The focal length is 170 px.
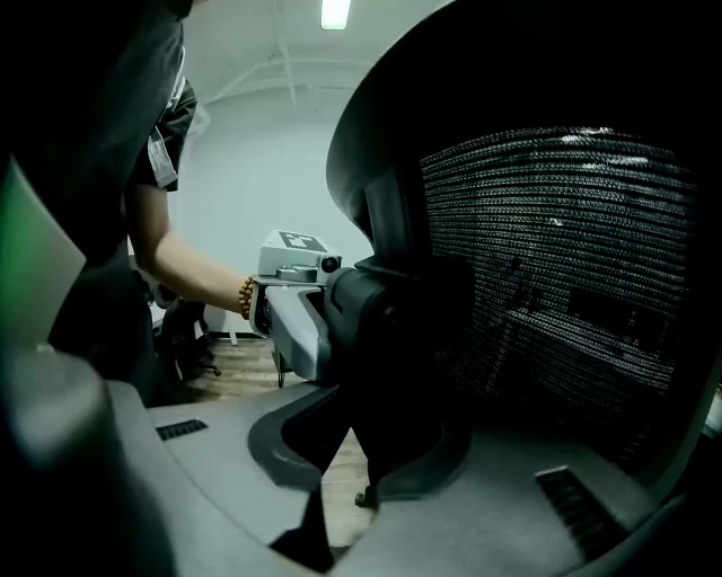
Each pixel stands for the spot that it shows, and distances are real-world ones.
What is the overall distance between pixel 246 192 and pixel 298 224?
792 millimetres

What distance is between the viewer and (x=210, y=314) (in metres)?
1.862

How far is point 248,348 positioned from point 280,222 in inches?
63.55

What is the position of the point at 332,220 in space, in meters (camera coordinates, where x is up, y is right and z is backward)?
(0.821, -0.373, -1.977)

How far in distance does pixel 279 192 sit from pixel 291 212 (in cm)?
30.1

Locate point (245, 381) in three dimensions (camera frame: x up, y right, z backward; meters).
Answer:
(-0.901, -1.125, -1.323)

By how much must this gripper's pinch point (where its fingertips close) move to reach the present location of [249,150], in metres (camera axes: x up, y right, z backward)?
(1.771, -1.404, -1.445)

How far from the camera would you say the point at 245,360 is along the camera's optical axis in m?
1.633

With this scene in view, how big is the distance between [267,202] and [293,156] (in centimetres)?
66.1

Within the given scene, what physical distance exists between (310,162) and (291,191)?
1.406ft

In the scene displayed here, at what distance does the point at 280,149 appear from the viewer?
1642 mm

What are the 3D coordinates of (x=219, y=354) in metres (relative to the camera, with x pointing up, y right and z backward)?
(-0.821, -1.760, -1.649)

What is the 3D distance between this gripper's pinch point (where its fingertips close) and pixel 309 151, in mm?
2463

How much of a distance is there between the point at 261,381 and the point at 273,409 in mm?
1790

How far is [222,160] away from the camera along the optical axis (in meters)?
1.489

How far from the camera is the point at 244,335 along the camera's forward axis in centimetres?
204.0

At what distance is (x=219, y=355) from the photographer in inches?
63.84

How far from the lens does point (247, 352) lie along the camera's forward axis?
5.824 ft

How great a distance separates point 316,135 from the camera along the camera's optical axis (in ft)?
5.538

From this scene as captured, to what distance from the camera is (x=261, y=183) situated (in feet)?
5.564
